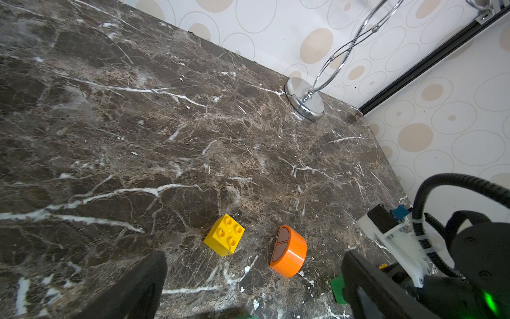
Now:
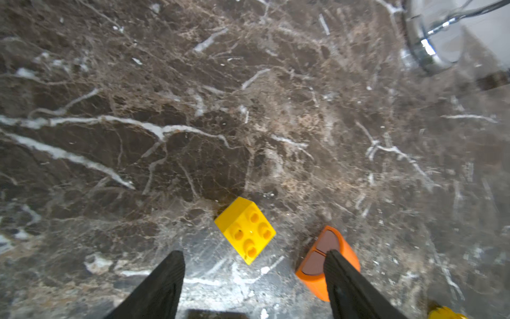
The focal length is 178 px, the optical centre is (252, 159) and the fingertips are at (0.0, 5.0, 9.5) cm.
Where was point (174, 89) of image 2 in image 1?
[160, 164]
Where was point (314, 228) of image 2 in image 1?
[272, 230]
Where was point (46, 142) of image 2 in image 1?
[81, 215]
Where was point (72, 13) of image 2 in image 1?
[92, 136]
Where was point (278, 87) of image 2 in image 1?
[224, 148]
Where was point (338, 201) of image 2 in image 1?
[283, 208]
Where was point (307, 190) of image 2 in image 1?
[260, 206]
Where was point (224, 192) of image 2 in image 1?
[205, 220]
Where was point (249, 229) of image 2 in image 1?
[228, 229]
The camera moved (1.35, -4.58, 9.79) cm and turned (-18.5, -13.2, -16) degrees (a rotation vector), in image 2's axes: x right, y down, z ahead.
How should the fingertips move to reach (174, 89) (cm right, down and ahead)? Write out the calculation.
In image 1: (160, 164)
Lens distortion: small
With the camera's turn undone = (160, 164) rotated by (18.5, 13.2, 16) degrees = (213, 88)
Disparity in x = 213 - 174 = 39 px
Pixels from centre = 213 - 252 = -39 px
Depth = (focal length * move right - pixels from centre * move ahead) / disparity = (178 * 1.35 - (-39) * 9.79) / 39 = (240.3 - (-381.81)) / 39 = 622.11 / 39 = 16.0 cm
Right of the camera ~ -7.0 cm
Down from the camera ~ -5.9 cm
Offset = (right, down, depth) - fingertips = (-7.0, -5.9, 16.0) - (0.0, 5.0, 9.5) = (-7.0, -10.9, 6.5) cm
Would the fingertips close on that exact spot? no
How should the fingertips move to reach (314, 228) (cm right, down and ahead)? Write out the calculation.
In image 1: (272, 230)
Lens distortion: small
With the camera's turn undone = (272, 230) rotated by (18.5, 13.2, 16) degrees = (300, 179)
Disparity in y = 179 - 228 = -49 px
Pixels from centre = 179 - 159 = 20 px
Depth = (focal length * move down - pixels from centre * move ahead) / disparity = (178 * (-4.58) - 20 * 9.79) / (-49) = (-815.24 - 195.8) / (-49) = -1011.04 / (-49) = 20.6 cm
Right of the camera ~ 7.1 cm
Down from the camera ~ 7.4 cm
Offset = (right, down, depth) - fingertips = (7.1, 7.4, 20.6) - (0.0, 5.0, 9.5) = (7.1, 2.4, 11.1) cm
Would the fingertips close on that exact spot? no
